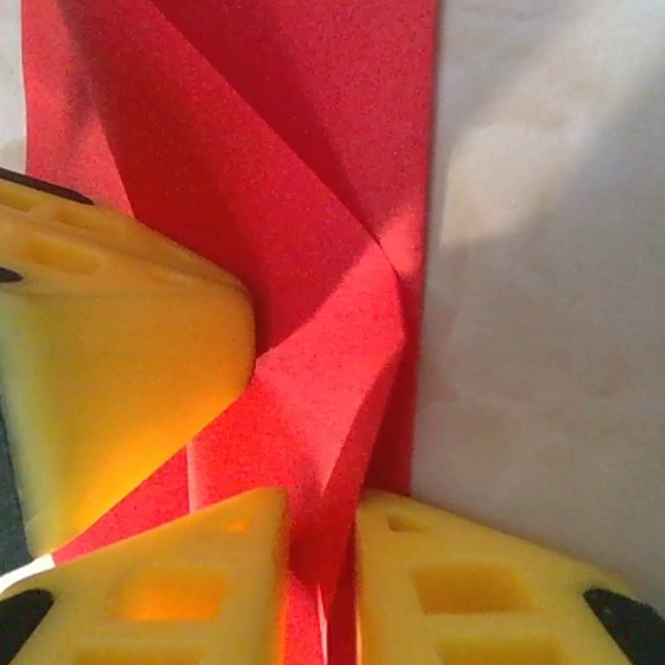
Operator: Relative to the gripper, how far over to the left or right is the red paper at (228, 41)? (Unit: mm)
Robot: left 13
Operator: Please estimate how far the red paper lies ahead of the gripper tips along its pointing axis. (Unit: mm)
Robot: 33
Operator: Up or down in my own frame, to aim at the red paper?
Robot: up
